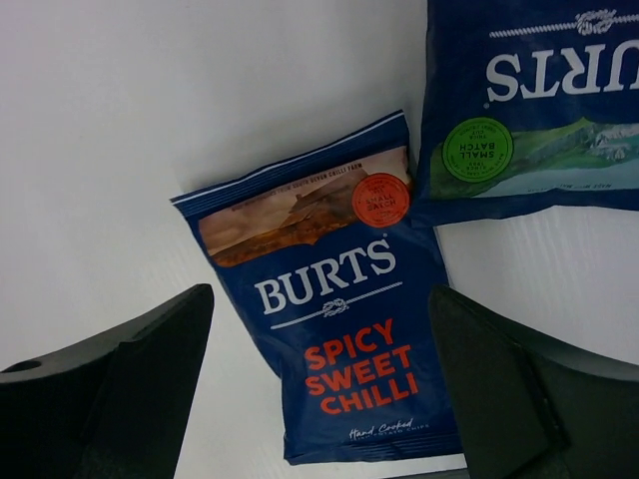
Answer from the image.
Q1. In gripper-forward terms, how far away is the bag seen at (326, 269) from the tips (mm)?
A1. 44

Q2. By how much, and which way, is the bag seen at (326, 269) off to the side of the gripper (mm)? Positive means left.
A2. -4

